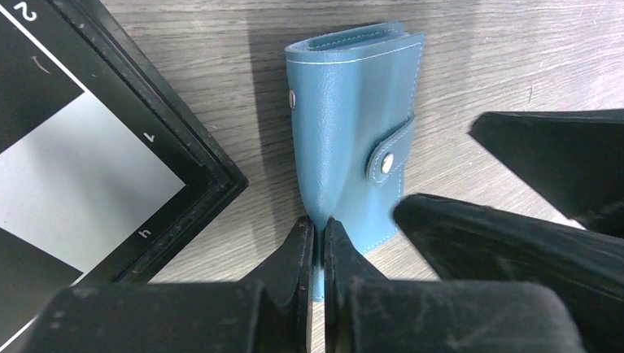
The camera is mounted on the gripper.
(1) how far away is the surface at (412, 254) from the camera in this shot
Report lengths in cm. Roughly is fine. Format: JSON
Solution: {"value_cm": 25}
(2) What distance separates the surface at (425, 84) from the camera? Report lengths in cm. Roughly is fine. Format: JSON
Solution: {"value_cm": 19}
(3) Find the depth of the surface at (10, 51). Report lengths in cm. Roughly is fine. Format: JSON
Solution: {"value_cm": 7}
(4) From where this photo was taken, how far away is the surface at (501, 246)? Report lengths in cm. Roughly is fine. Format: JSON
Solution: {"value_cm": 9}
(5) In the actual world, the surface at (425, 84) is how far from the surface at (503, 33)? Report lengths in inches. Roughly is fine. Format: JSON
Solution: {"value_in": 3}
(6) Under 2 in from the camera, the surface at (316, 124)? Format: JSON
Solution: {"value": false}
